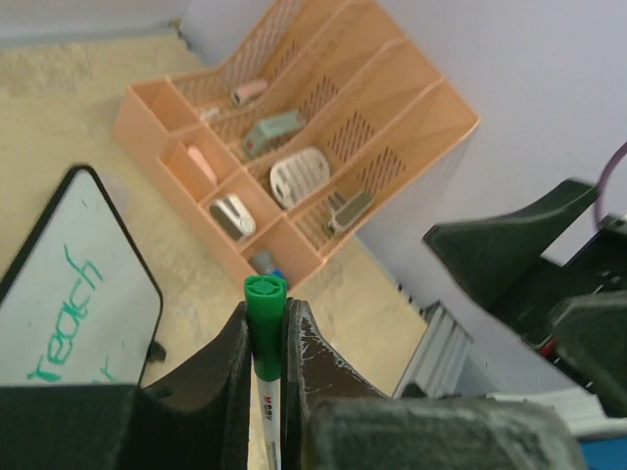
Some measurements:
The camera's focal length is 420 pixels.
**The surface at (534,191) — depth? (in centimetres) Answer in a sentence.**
The depth is 62.9 cm.

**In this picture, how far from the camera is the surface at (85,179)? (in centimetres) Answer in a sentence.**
Its depth is about 29.5 cm.

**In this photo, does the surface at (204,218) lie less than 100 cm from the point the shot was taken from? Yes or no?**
Yes.

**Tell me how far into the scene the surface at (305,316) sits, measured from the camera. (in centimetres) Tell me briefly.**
12.8 cm from the camera.

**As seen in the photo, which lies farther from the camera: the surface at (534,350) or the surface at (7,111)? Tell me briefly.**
The surface at (7,111), by depth.

